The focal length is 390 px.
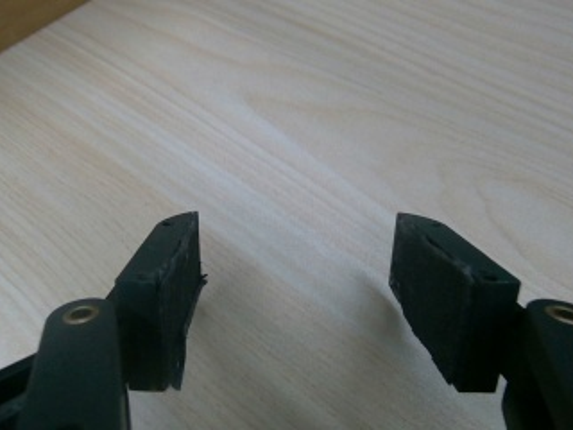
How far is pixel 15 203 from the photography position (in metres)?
0.123

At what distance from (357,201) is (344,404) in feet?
0.201

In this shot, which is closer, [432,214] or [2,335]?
[2,335]

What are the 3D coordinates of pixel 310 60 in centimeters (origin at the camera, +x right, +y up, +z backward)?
(1.0, 6.6, -16.5)

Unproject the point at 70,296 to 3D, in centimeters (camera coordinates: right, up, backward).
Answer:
(-6.2, -2.4, -10.8)

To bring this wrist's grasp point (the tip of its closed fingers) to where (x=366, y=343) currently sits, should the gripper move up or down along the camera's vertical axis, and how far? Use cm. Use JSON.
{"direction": "down", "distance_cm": 2.8}

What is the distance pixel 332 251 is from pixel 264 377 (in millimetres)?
41

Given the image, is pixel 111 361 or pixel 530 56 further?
pixel 530 56

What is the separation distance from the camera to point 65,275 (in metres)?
0.111

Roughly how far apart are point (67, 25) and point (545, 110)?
0.206 metres

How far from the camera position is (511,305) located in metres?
0.067

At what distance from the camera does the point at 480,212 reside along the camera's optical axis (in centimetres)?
13.1

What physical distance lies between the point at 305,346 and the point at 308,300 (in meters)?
0.013

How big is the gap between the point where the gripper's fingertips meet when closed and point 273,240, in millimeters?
10

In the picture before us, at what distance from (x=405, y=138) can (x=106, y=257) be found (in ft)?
0.362

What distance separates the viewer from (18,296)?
0.352 ft

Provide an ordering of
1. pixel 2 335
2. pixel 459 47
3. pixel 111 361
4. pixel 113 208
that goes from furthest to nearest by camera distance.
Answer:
pixel 459 47, pixel 113 208, pixel 2 335, pixel 111 361

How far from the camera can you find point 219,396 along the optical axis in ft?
0.321

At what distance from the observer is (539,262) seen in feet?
0.402

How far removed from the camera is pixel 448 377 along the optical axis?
74 mm

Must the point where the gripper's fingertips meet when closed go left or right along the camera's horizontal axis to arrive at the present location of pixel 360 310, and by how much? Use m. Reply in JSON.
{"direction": "right", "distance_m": 0.019}

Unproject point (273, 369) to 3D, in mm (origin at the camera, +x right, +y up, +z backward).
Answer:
(-4, -41, -102)

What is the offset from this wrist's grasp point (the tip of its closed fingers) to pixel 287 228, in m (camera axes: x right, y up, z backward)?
(-0.002, 0.002, -0.011)

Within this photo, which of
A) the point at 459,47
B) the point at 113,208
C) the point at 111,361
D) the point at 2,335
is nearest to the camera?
the point at 111,361

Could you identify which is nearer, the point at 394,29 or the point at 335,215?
the point at 335,215

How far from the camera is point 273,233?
122mm

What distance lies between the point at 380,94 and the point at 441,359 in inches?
4.36
